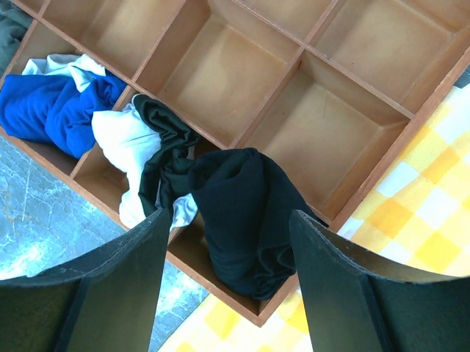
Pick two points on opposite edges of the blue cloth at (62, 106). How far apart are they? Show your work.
Physical span ≈ 5.6 cm
Edge pixels: (62, 76), (63, 150)
Span in pixels = √((63 − 62)² + (150 − 76)²) = 74 px
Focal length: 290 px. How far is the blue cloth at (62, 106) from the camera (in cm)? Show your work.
Distance from the camera = focal length × physical span ÷ span in pixels = 290 × 5.6 ÷ 74 = 21.9 cm
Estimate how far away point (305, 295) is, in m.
0.119
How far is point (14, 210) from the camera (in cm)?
27.0
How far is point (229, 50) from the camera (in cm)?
23.2
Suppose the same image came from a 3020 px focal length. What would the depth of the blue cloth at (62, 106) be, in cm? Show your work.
Distance from the camera = focal length × physical span ÷ span in pixels = 3020 × 5.6 ÷ 74 = 228.5 cm
